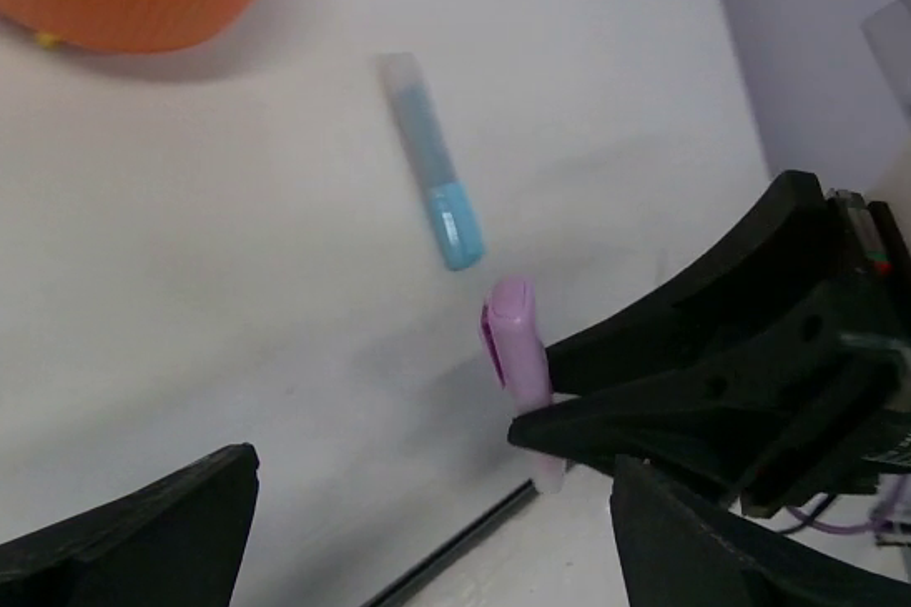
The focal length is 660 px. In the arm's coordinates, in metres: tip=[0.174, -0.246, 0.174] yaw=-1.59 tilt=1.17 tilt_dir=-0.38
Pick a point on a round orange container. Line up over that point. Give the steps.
Round orange container: pixel (110, 20)
Going straight down, the gripper lands at: (197, 477)
Offset right in the image ≈ -0.056 m
Offset up in the image ≈ 0.156 m
Image right, in the arm's axes = (cos(yaw), sin(yaw)) = (cos(-1.59), sin(-1.59)) = (-0.019, -1.000)
Image up, in the arm's axes = (-sin(yaw), cos(yaw)) = (1.000, -0.019)
Move = offset right * image right + offset up * image up = -0.056 * (-0.019, -1.000) + 0.156 * (1.000, -0.019) = (0.157, 0.053) m
Target = tip + move = (0.174, -0.246) + (0.157, 0.053) = (0.331, -0.193) m
Length of the move = sqrt(0.157^2 + 0.053^2) = 0.166 m
Lined up already (within 0.02 m)? 0.166 >= 0.02, so no
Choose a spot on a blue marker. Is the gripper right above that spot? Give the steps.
Blue marker: pixel (449, 212)
Going straight down, the gripper lands at: (197, 477)
Offset right in the image ≈ 0.119 m
Offset up in the image ≈ 0.146 m
Image right, in the arm's axes = (cos(yaw), sin(yaw)) = (cos(-1.59), sin(-1.59)) = (-0.019, -1.000)
Image up, in the arm's axes = (-sin(yaw), cos(yaw)) = (1.000, -0.019)
Move = offset right * image right + offset up * image up = 0.119 * (-0.019, -1.000) + 0.146 * (1.000, -0.019) = (0.144, -0.122) m
Target = tip + move = (0.174, -0.246) + (0.144, -0.122) = (0.318, -0.368) m
Length of the move = sqrt(0.144^2 + (-0.122)^2) = 0.189 m
Lined up (within 0.02 m)? 0.189 >= 0.02, so no
